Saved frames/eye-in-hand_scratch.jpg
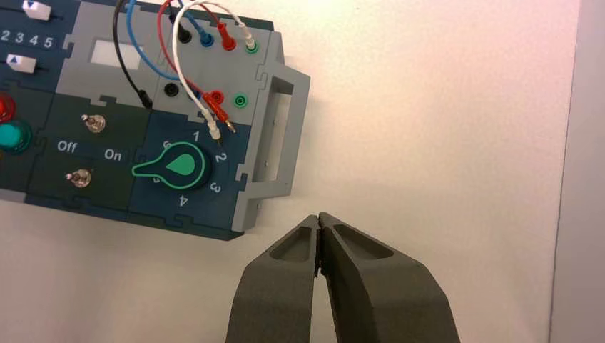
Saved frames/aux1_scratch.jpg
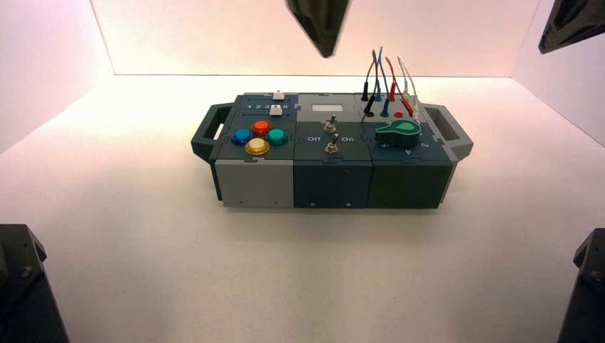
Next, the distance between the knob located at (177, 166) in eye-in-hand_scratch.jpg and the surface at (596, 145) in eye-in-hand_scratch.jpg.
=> Around 43.2 centimeters.
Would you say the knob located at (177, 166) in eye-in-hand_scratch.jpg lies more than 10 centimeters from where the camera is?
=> Yep.
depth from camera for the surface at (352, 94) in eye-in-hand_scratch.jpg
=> Around 38.1 centimeters.
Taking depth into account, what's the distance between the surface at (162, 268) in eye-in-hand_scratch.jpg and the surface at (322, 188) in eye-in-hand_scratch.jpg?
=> Around 21.2 centimeters.
